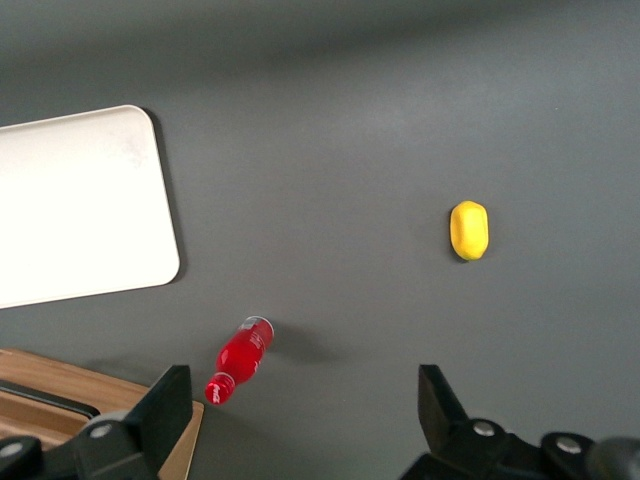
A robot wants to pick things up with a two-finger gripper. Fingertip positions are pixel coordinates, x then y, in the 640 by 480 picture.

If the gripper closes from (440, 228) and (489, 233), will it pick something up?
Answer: Yes

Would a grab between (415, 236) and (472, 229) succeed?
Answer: No

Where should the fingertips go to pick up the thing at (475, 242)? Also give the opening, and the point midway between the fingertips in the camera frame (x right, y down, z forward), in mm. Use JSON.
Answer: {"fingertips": [[442, 230], [489, 229]], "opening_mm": 66, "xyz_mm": [201, -15, 548]}

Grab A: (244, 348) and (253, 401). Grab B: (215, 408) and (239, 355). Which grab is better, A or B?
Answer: B

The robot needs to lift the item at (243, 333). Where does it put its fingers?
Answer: [[210, 362], [247, 384]]

